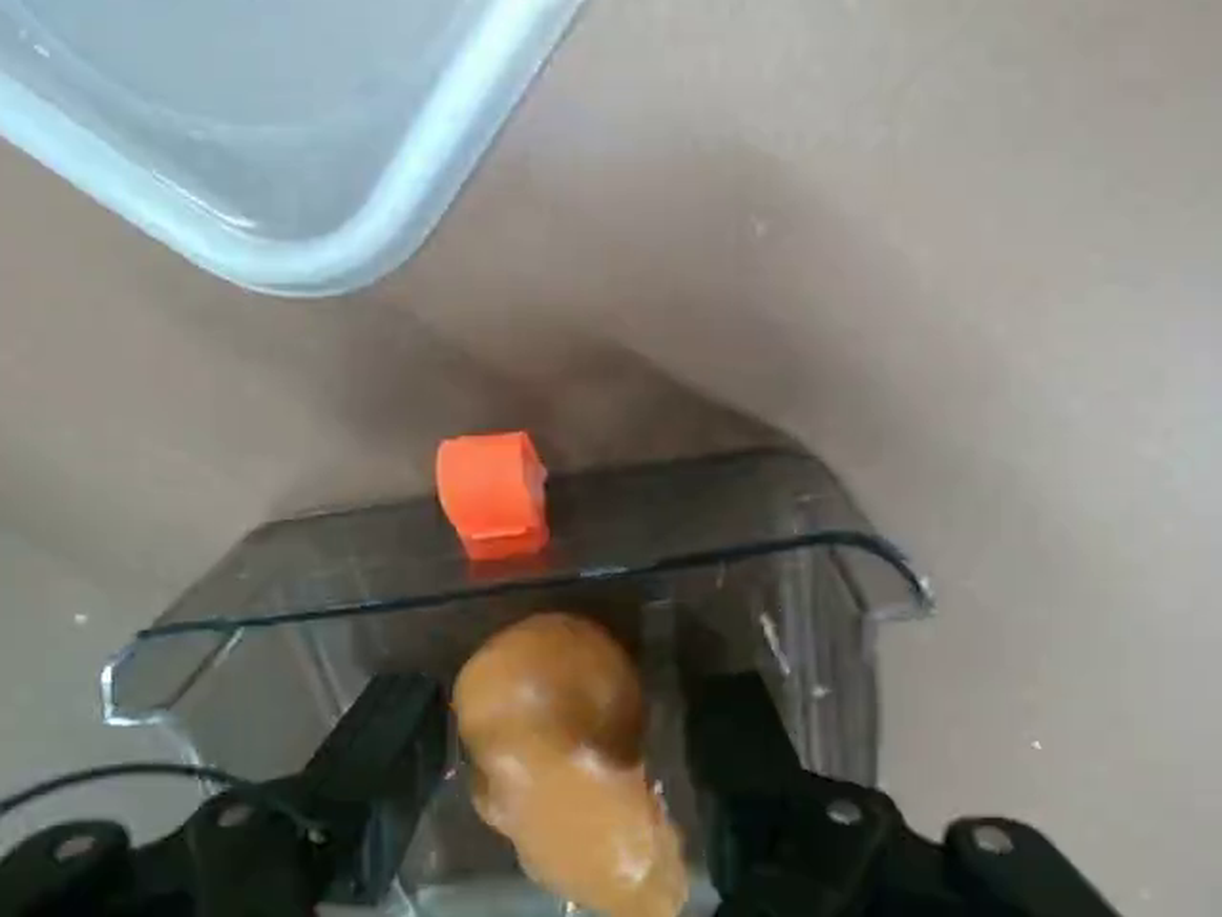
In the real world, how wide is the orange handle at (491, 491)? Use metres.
Maybe 0.018 metres.
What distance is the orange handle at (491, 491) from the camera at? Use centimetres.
Approximately 12.0 centimetres.
